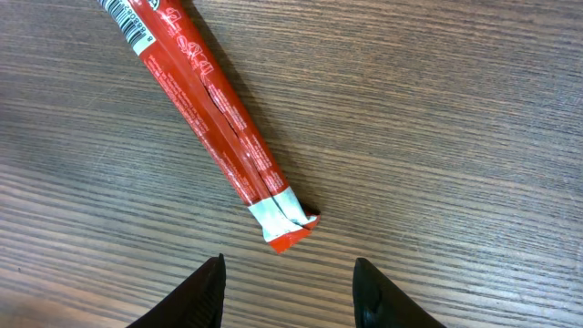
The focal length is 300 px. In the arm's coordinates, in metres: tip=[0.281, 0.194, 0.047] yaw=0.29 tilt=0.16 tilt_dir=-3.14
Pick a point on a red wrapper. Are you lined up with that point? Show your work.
Red wrapper: pixel (160, 32)
Spot straight below the gripper: (304, 202)
Error right in the image ≈ -0.061 m
Error up in the image ≈ 0.073 m
Image right, in the arm's axes = (cos(yaw), sin(yaw)) = (cos(0.29), sin(0.29)) = (0.958, 0.286)
Image up, in the arm's axes = (-sin(yaw), cos(yaw)) = (-0.286, 0.958)
Move = error right · image right + error up · image up = -0.061 · (0.958, 0.286) + 0.073 · (-0.286, 0.958) = (-0.079, 0.052) m
New position = tip + move = (0.281, 0.194) + (-0.079, 0.052) = (0.202, 0.246) m
Length of the move = √((-0.079)² + 0.052²) = 0.095 m
Lined up (within 0.02 m)? 0.095 ≥ 0.02, so no
